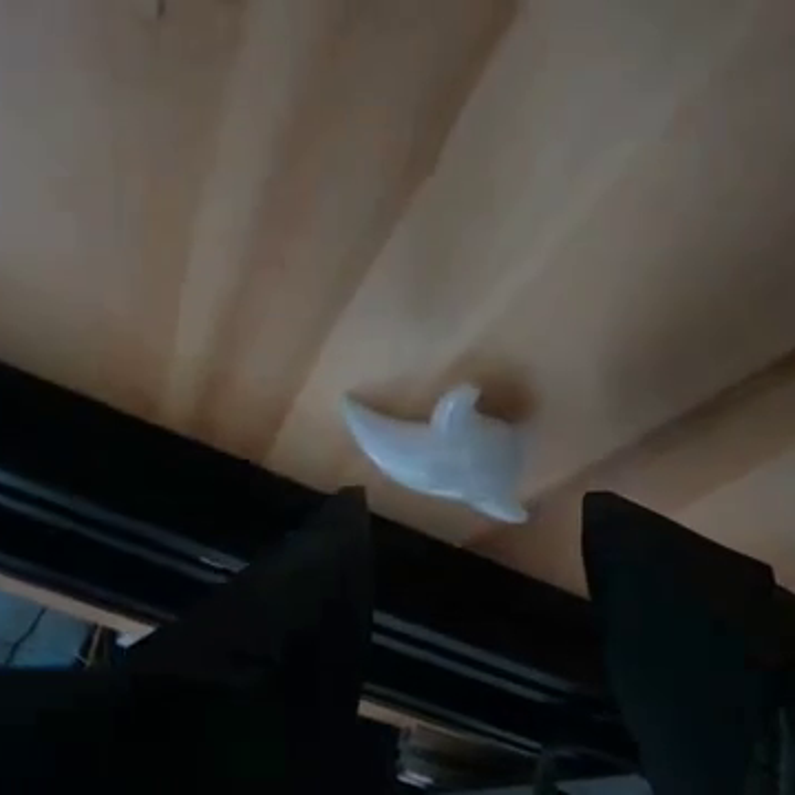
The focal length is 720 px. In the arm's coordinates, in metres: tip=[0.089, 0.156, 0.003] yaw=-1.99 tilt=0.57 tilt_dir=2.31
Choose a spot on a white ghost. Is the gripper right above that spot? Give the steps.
White ghost: at (438, 451)
Spot straight below the gripper: (515, 452)
Offset right in the image ≈ -0.012 m
Offset up in the image ≈ 0.001 m
Image right, in the arm's axes = (cos(yaw), sin(yaw)) = (cos(-1.99), sin(-1.99)) = (-0.407, -0.913)
Image up, in the arm's axes = (-sin(yaw), cos(yaw)) = (0.913, -0.407)
Move = offset right × image right + offset up × image up = -0.012 × (-0.407, -0.913) + 0.001 × (0.913, -0.407) = (0.006, 0.011) m
Target = tip + move = (0.089, 0.156) + (0.006, 0.011) = (0.095, 0.167) m
Length of the move = √(0.006² + 0.011²) = 0.013 m
Lined up (within 0.02 m)? 0.013 < 0.02, so yes
